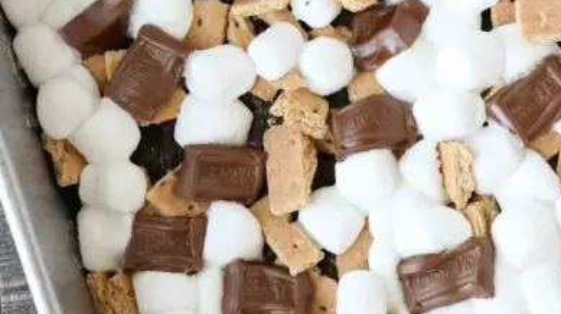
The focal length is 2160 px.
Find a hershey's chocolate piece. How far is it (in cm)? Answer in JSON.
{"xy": [147, 74], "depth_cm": 67.3}
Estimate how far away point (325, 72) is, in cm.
67.4
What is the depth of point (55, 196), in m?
0.675
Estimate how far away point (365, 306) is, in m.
0.668
